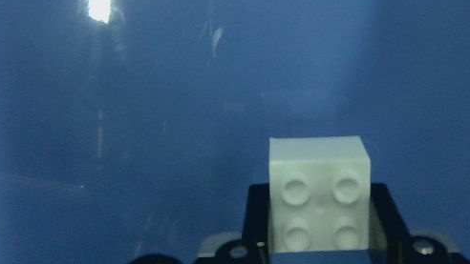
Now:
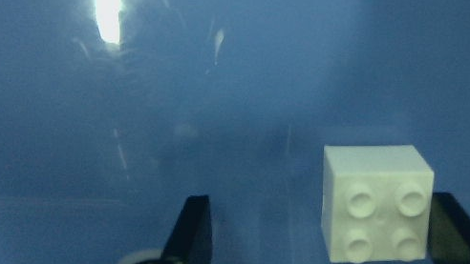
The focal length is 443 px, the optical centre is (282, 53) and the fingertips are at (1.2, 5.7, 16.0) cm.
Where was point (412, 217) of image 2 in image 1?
[348, 205]
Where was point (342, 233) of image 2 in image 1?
[280, 220]
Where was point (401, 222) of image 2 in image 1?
[339, 210]
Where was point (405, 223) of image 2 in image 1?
[343, 211]
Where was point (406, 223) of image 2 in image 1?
[344, 211]
